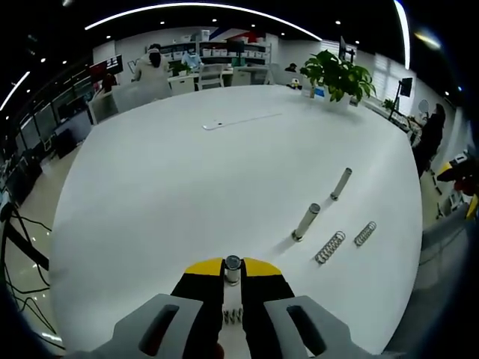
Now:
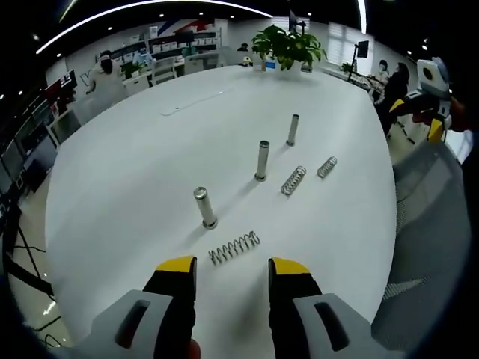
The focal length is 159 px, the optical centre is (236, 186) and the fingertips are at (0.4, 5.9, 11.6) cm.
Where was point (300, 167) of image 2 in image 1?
[340, 232]
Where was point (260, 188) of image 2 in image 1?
[294, 249]
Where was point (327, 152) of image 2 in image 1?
[367, 214]
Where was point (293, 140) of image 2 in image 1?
[338, 194]
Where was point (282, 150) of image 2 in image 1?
[325, 205]
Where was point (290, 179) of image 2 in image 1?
[327, 246]
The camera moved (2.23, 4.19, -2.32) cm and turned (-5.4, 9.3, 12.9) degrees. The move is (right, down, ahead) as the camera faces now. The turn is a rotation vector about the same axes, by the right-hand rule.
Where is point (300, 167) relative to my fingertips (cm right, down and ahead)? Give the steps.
In image 1: (340, 232)
Lens distortion: too large to triangulate
Depth ≈ 21.5 cm
Right of the camera ≈ 9.3 cm
Down from the camera ≈ -2.8 cm
From the fingertips = (right, down, depth) - fingertips = (9.3, -2.8, 21.5) - (0.4, 5.9, 11.6) = (8.9, -8.7, 9.9) cm
Between the fingers? no
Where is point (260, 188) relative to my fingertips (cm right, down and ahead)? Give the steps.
In image 1: (294, 249)
Lens distortion: too large to triangulate
Depth ≈ 20.7 cm
Right of the camera = (x - centre x) × depth / focal length = (260 - 236) × 20.7 / 159 = 3.1 cm
Down from the camera = (y - centre y) × depth / focal length = (188 - 186) × 20.7 / 159 = 0.3 cm
From the fingertips = (right, down, depth) - fingertips = (3.1, 0.3, 20.7) - (0.4, 5.9, 11.6) = (2.7, -5.6, 9.1) cm
Between the fingers? no
